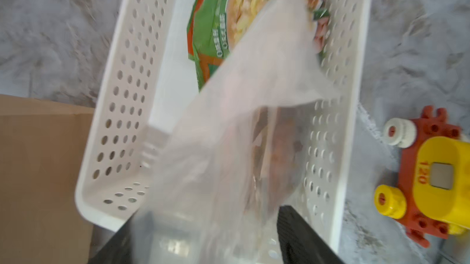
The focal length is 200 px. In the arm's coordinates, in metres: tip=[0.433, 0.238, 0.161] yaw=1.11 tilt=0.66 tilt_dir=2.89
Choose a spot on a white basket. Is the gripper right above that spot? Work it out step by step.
White basket: pixel (148, 90)
Where the gripper would land: (235, 173)
Offset right in the picture: about -0.103 m
Offset up in the picture: about 0.089 m
Picture right, in the arm's axes = (cos(yaw), sin(yaw)) = (cos(1.11), sin(1.11)) = (0.445, 0.896)
Picture up, in the arm's axes = (-sin(yaw), cos(yaw)) = (-0.896, 0.445)
Move = offset right * picture right + offset up * picture up = -0.103 * (0.445, 0.896) + 0.089 * (-0.896, 0.445) = (-0.126, -0.053) m
New position = tip + move = (0.433, 0.238) + (-0.126, -0.053) = (0.307, 0.185) m
Length of the move = sqrt((-0.126)^2 + (-0.053)^2) = 0.137 m
Lined up (within 0.02 m)? 0.137 >= 0.02, so no
